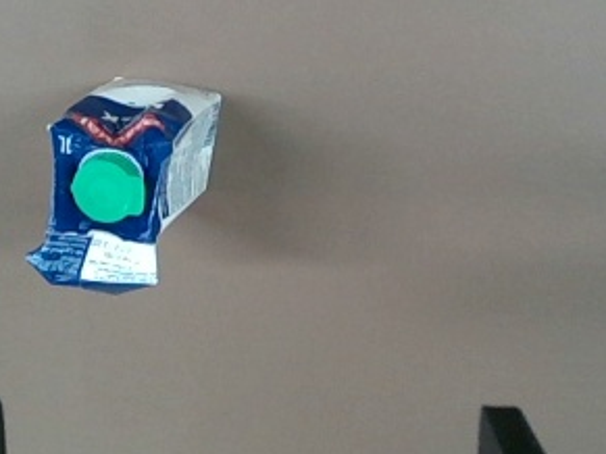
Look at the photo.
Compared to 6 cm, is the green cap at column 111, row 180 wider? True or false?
False.
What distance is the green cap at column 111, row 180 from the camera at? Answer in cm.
Roughly 37.0 cm.
